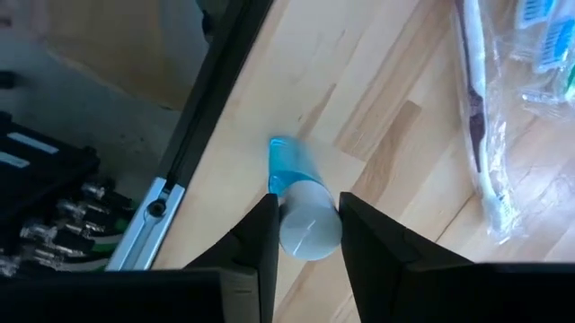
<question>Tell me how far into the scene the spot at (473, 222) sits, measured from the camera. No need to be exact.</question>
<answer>That's 21 centimetres.</answer>
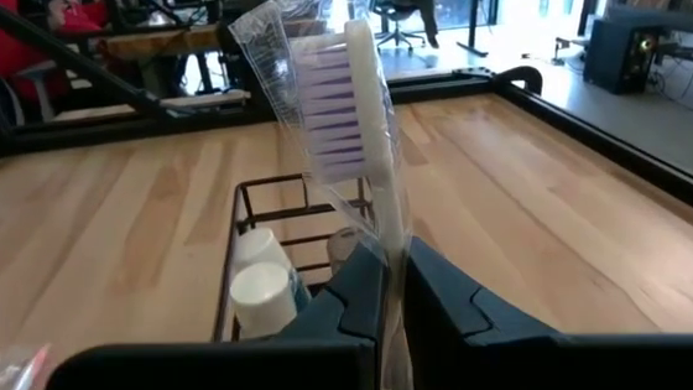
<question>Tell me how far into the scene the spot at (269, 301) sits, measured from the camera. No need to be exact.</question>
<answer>That's 15 centimetres.</answer>
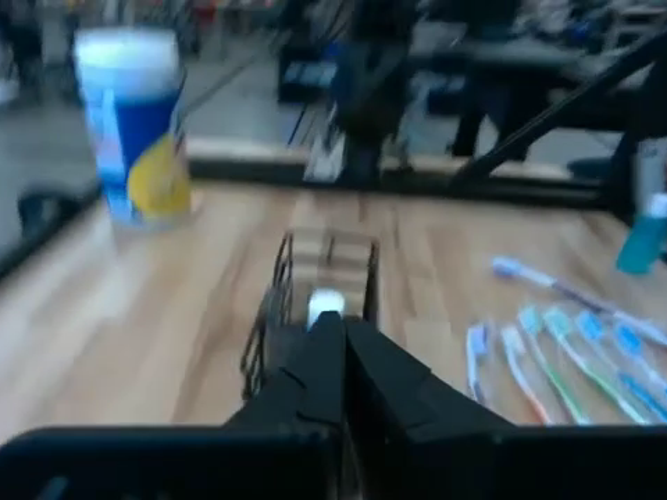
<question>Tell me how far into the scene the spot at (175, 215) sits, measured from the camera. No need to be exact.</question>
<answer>That's 56 centimetres.</answer>
